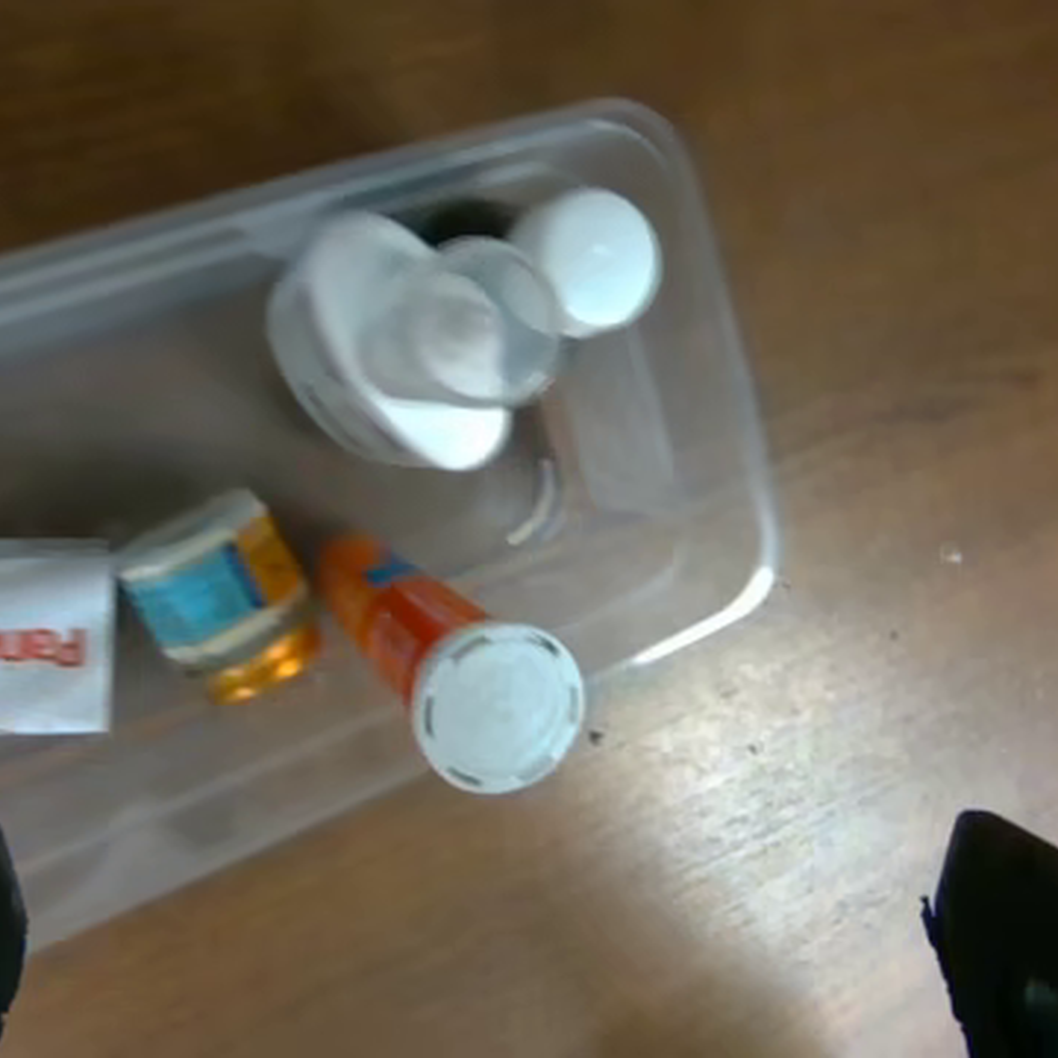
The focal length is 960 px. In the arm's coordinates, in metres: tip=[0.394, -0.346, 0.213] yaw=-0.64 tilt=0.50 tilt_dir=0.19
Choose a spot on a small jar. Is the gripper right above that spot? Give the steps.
Small jar: at (213, 583)
Spot straight below the gripper: (257, 592)
Gap right in the picture ≈ -0.012 m
Gap up in the picture ≈ 0.003 m
Picture right, in the arm's axes = (cos(yaw), sin(yaw)) = (cos(-0.64), sin(-0.64)) = (0.802, -0.597)
Picture up, in the arm's axes = (-sin(yaw), cos(yaw)) = (0.597, 0.802)
Move = gap right * picture right + gap up * picture up = -0.012 * (0.802, -0.597) + 0.003 * (0.597, 0.802) = (-0.008, 0.010) m
Goal = tip + move = (0.394, -0.346) + (-0.008, 0.010) = (0.386, -0.336) m
Distance to move = sqrt((-0.008)^2 + 0.010^2) = 0.013 m
Lined up (within 0.02 m)? 0.013 < 0.02, so yes
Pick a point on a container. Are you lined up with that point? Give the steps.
Container: at (36, 395)
Spot straight below the gripper: (257, 592)
Gap right in the picture ≈ -0.059 m
Gap up in the picture ≈ 0.054 m
Picture right, in the arm's axes = (cos(yaw), sin(yaw)) = (cos(-0.64), sin(-0.64)) = (0.802, -0.597)
Picture up, in the arm's axes = (-sin(yaw), cos(yaw)) = (0.597, 0.802)
Move = gap right * picture right + gap up * picture up = -0.059 * (0.802, -0.597) + 0.054 * (0.597, 0.802) = (-0.015, 0.079) m
Goal = tip + move = (0.394, -0.346) + (-0.015, 0.079) = (0.379, -0.267) m
Distance to move = sqrt((-0.015)^2 + 0.079^2) = 0.080 m
Lined up (within 0.02 m)? 0.080 >= 0.02, so no
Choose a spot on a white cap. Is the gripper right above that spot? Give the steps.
White cap: at (501, 677)
Spot straight below the gripper: (257, 592)
Gap right in the picture ≈ 0.033 m
Gap up in the picture ≈ -0.003 m
Picture right, in the arm's axes = (cos(yaw), sin(yaw)) = (cos(-0.64), sin(-0.64)) = (0.802, -0.597)
Picture up, in the arm's axes = (-sin(yaw), cos(yaw)) = (0.597, 0.802)
Move = gap right * picture right + gap up * picture up = 0.033 * (0.802, -0.597) + (-0.003) * (0.597, 0.802) = (0.025, -0.022) m
Goal = tip + move = (0.394, -0.346) + (0.025, -0.022) = (0.419, -0.368) m
Distance to move = sqrt(0.025^2 + (-0.022)^2) = 0.033 m
Lined up (within 0.02 m)? 0.033 >= 0.02, so no
